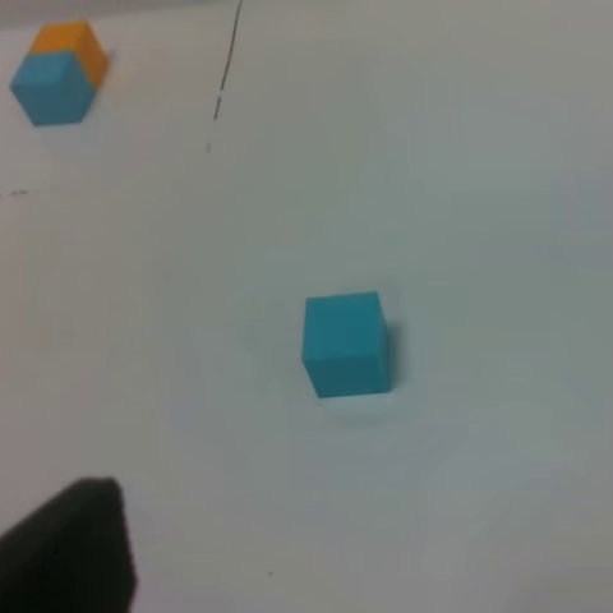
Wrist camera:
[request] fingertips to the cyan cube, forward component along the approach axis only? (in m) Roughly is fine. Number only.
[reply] 0.26
